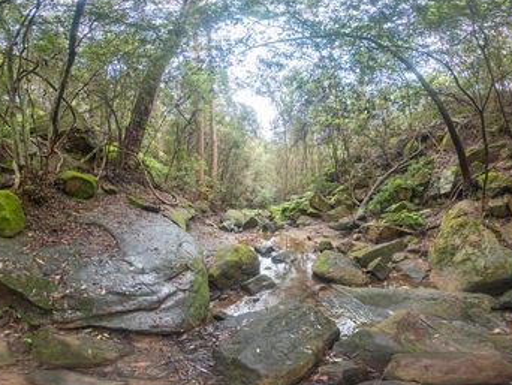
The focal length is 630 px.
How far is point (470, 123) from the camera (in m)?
6.001
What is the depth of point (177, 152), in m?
6.155
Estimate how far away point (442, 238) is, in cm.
577.0
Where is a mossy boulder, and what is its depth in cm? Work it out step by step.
Pixel: (273, 351)
Opposite edges: (222, 381), (330, 319)
Apparent size = √((330 - 222)² + (381 - 319)²) = 125 px
Physical size ≈ 96.0 cm
Distance = focal length · physical size / apparent size = 630 · 96.0 / 125 = 483.8 cm
